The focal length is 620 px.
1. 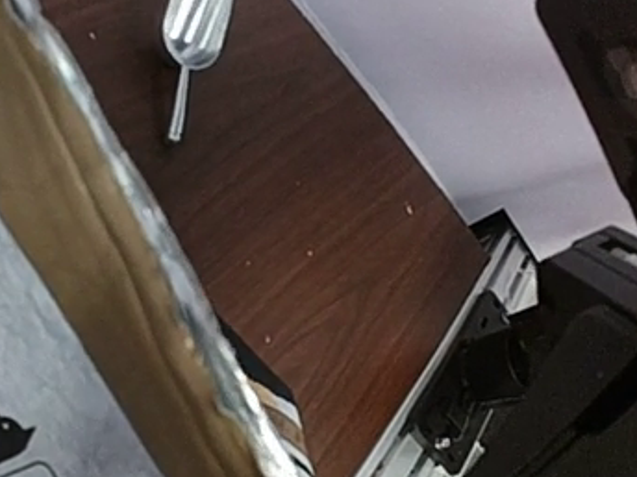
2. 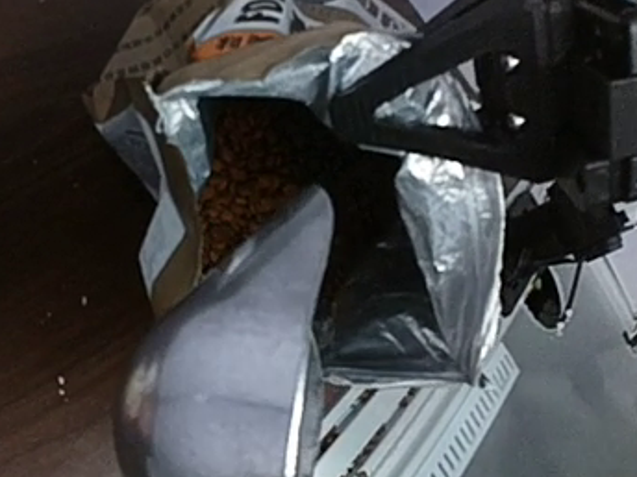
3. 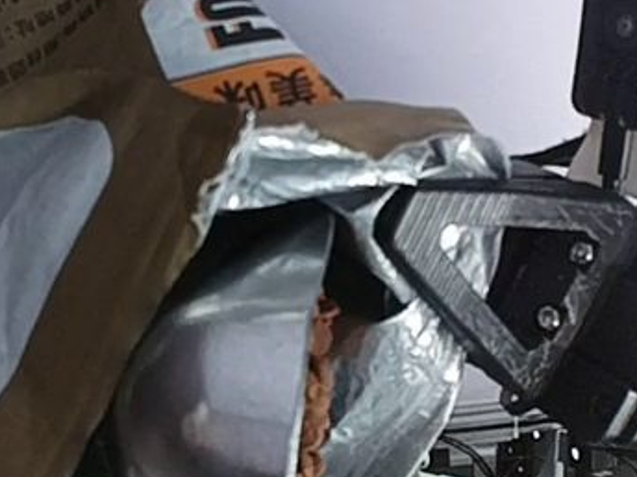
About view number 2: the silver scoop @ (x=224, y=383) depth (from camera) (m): 0.10
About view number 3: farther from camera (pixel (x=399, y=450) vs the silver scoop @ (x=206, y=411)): pixel (x=399, y=450)
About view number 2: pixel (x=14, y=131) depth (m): 0.35
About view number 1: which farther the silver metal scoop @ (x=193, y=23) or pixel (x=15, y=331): silver metal scoop @ (x=193, y=23)
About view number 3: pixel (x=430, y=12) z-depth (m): 0.59
